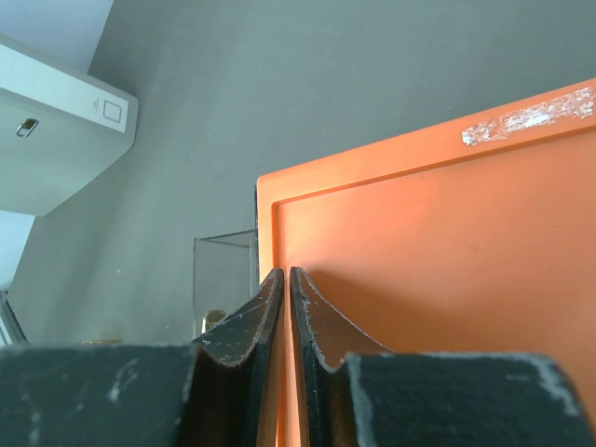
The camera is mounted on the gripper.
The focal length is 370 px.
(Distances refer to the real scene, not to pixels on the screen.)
- Pixel <117, 337> to pixel <316, 290>, how far?
- Approx. 0.412 m
- Report the depth value at pixel <399, 176>.
- Approx. 0.135 m
- Pixel <507, 155> and pixel <153, 98>: which is further from the camera?
- Pixel <153, 98>
- What's the range from the camera to pixel <316, 290>?
- Approx. 0.123 m
- What's farther from the viewpoint: pixel <331, 97> or pixel <47, 236>?
- Pixel <47, 236>
- I'd like the distance from the camera to pixel <117, 337>.
- Approx. 0.446 m
